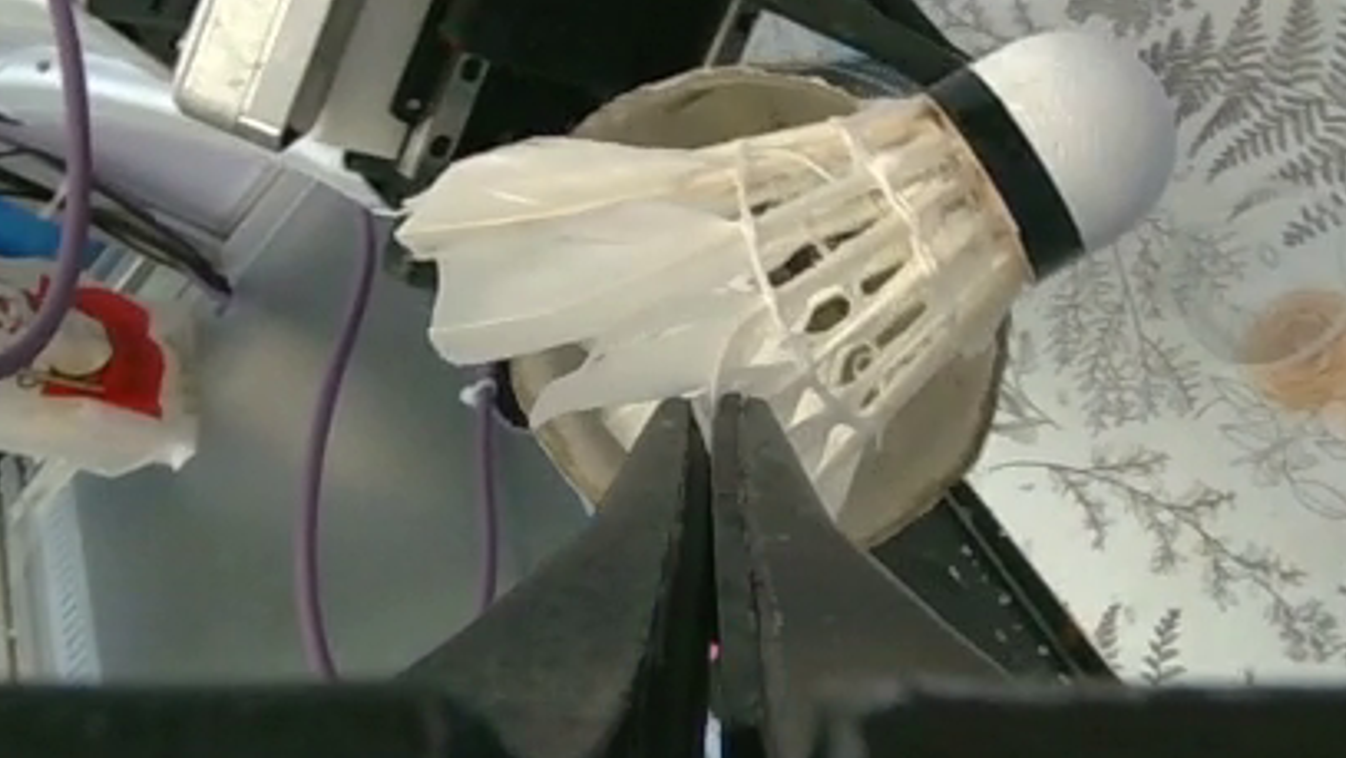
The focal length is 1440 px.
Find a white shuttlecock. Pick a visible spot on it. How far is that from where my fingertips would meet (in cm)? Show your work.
Where the fingertips would meet: at (717, 414), depth: about 14.9 cm
White shuttlecock: at (785, 269), depth: about 18.1 cm
Forward = object depth - fingertip depth = 18.1 - 14.9 = 3.2 cm
Right of the fingertips: about 0.8 cm
Down from the fingertips: about -1.4 cm
Distance = sqrt(forward^2 + right^2 + down^2) = sqrt(3.2^2 + 0.8^2 + (-1.4)^2) = 3.6 cm
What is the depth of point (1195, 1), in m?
0.529
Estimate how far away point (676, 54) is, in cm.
37.4
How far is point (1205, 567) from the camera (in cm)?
44.6
